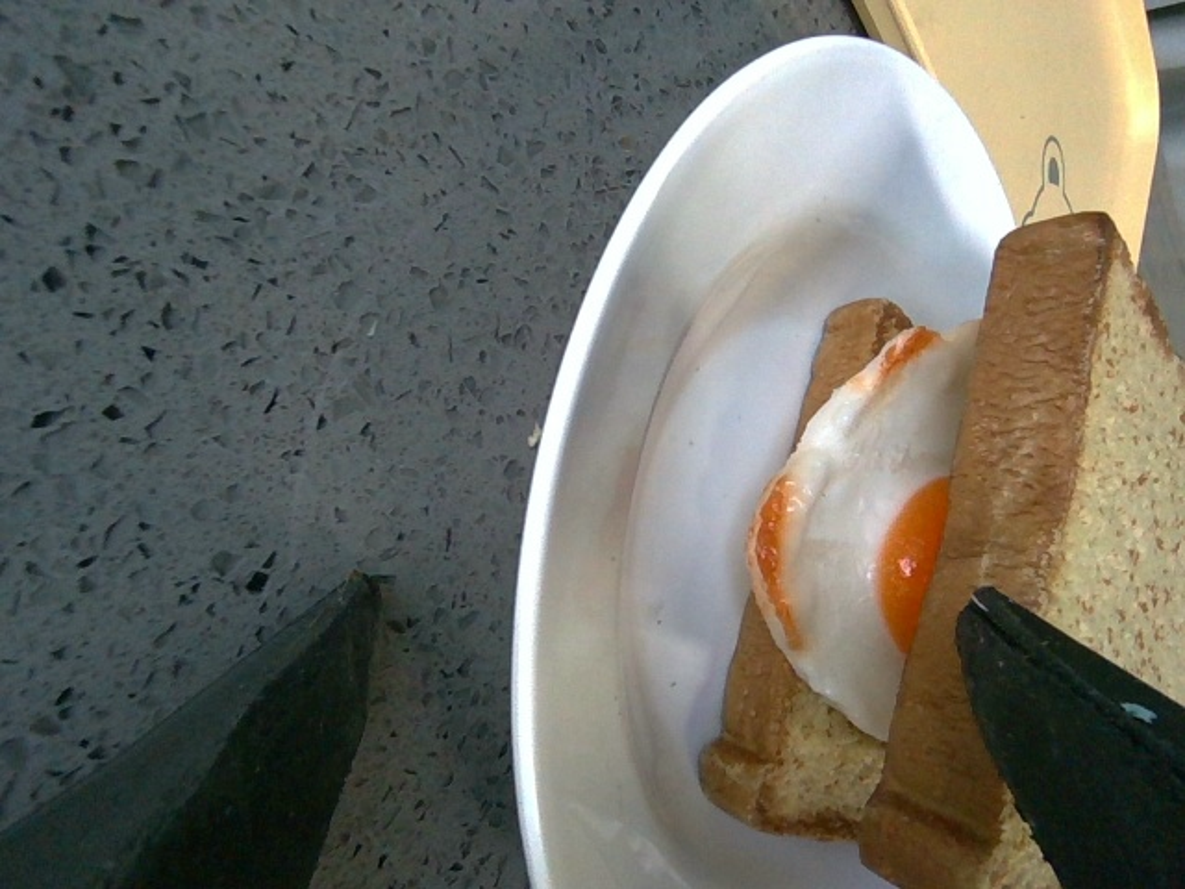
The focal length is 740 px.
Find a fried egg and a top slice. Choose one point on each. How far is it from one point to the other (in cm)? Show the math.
Fried egg: at (841, 558), depth ~ 13.9 cm
Top slice: at (1065, 482), depth ~ 11.5 cm
Difference across the image ~ 3.1 cm
Depth difference = 13.9 - 11.5 = 2.4 cm
Total distance = sqrt(difference across the image**2 + depth difference**2) = sqrt(3.1**2 + 2.4**2) = 3.9 cm
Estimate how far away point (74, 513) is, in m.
0.077
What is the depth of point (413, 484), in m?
0.105
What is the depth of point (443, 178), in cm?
10.8
